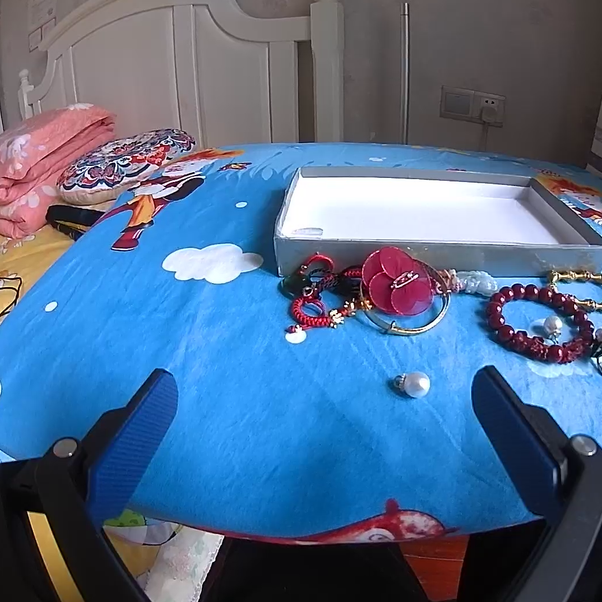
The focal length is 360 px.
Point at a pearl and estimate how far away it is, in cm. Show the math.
Location: (414, 383)
Opposite edges: (394, 385), (430, 385)
Apparent span = 430 - 394 = 36 px
Actual span ≈ 1.8 cm
Distance from the camera = focal length · actual span / apparent span = 360 · 1.8 / 36 = 18.0 cm
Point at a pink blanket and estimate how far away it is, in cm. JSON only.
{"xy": [29, 153], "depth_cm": 71.6}
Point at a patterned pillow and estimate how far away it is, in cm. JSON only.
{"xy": [119, 164], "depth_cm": 65.9}
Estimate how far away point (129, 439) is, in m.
0.074
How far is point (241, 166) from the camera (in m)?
0.495
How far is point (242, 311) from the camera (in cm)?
23.6
